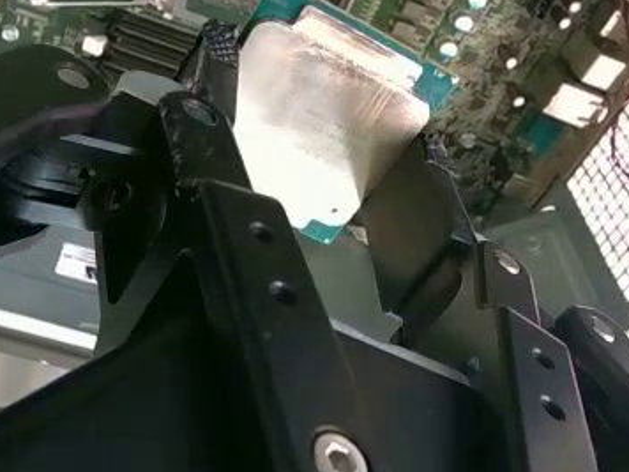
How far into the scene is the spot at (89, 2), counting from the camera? 29.9 cm.
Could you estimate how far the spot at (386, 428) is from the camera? 7.9 cm.
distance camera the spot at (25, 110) 8.8 cm.
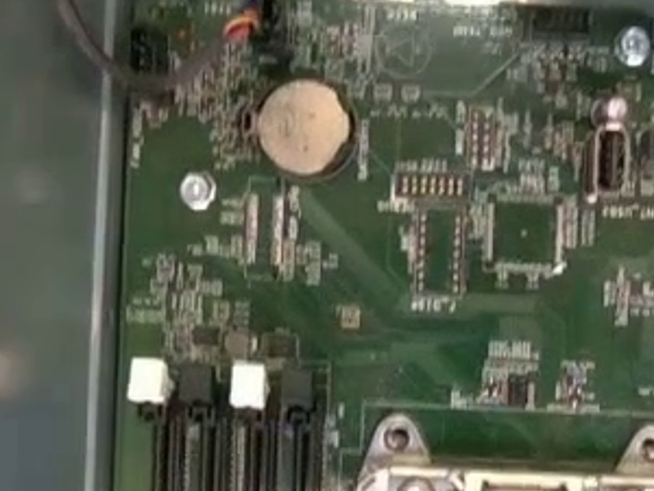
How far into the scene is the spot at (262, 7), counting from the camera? 17.8 cm.
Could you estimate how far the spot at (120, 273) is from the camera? 20.1 cm.
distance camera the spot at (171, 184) 19.9 cm.
